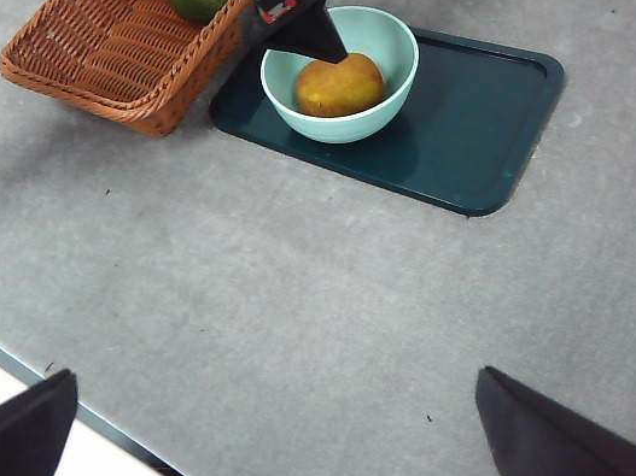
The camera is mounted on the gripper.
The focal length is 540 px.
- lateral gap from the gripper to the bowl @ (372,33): 8 cm right
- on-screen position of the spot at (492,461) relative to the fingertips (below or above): below
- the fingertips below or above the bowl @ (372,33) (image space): below
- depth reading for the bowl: 44 cm
